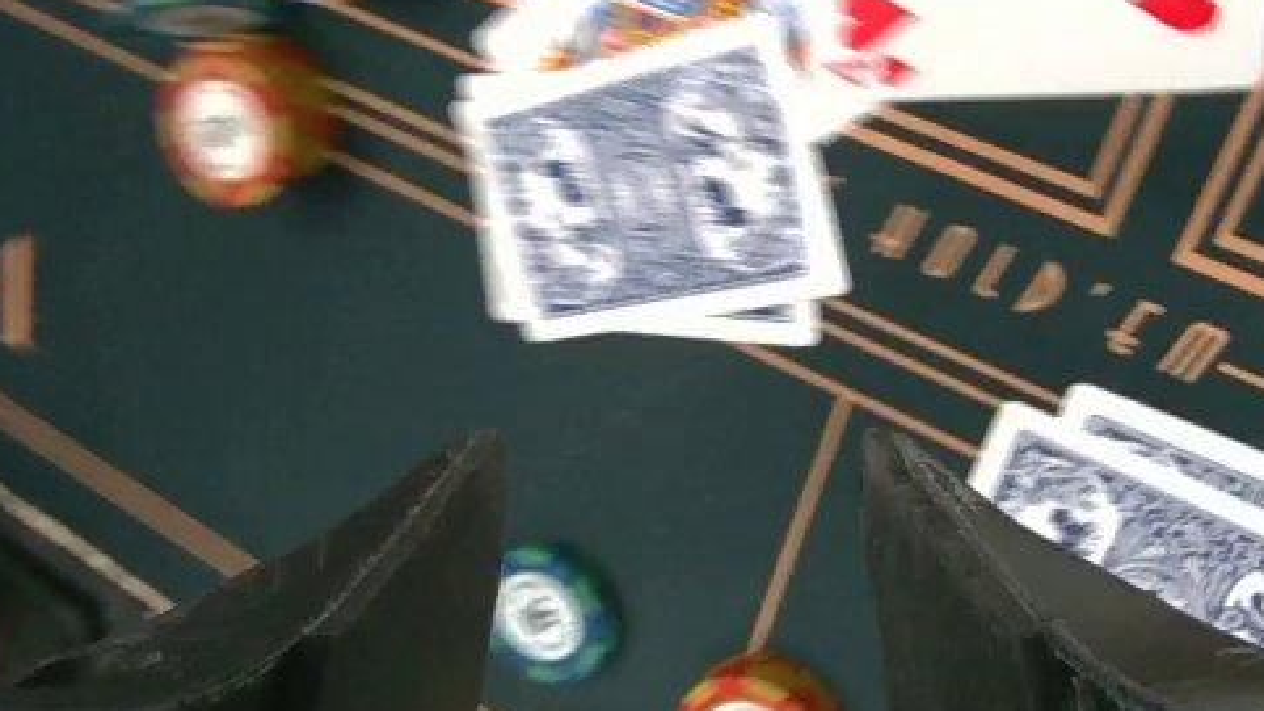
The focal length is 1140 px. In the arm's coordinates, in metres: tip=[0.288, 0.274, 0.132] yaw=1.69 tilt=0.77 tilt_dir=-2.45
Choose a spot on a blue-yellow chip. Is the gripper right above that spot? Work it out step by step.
Blue-yellow chip: pixel (559, 628)
Where the gripper would land: (920, 349)
Error right in the image ≈ -0.095 m
Error up in the image ≈ -0.086 m
Image right, in the arm's axes = (cos(yaw), sin(yaw)) = (cos(1.69), sin(1.69)) = (-0.119, 0.993)
Image up, in the arm's axes = (-sin(yaw), cos(yaw)) = (-0.993, -0.119)
Move = error right · image right + error up · image up = -0.095 · (-0.119, 0.993) + (-0.086) · (-0.993, -0.119) = (0.097, -0.084) m
Goal = tip + move = (0.288, 0.274) + (0.097, -0.084) = (0.385, 0.190) m
Distance to move = √(0.097² + (-0.084)²) = 0.128 m
Lined up (within 0.02 m)? 0.128 ≥ 0.02, so no
